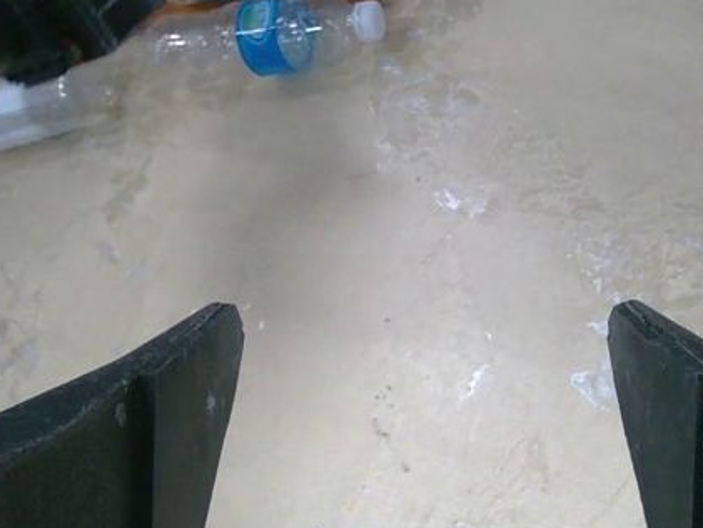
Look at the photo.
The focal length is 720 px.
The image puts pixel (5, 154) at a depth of 0.80m.
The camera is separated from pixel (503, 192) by 0.52m.
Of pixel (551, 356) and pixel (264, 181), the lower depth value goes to pixel (551, 356).
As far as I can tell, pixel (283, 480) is 0.56m from the camera.
